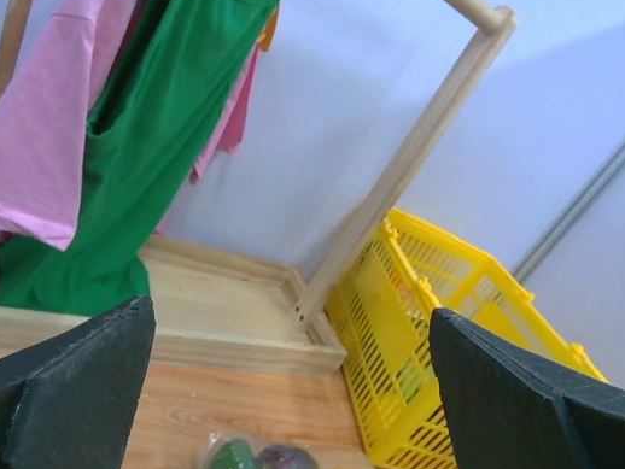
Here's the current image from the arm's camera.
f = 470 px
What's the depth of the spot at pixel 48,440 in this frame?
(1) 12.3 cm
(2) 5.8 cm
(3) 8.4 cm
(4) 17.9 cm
3
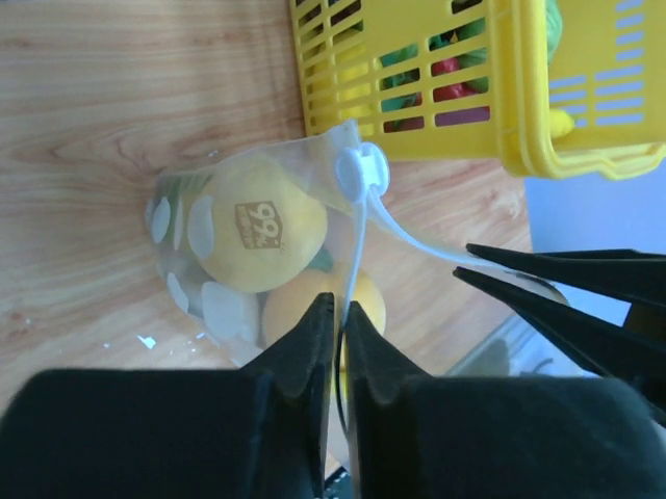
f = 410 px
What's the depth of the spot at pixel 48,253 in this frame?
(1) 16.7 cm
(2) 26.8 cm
2
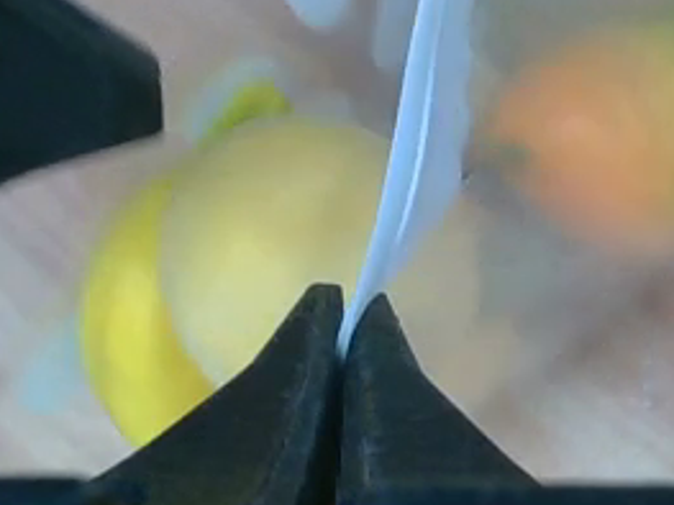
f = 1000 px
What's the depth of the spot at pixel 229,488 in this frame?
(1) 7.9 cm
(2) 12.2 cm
1
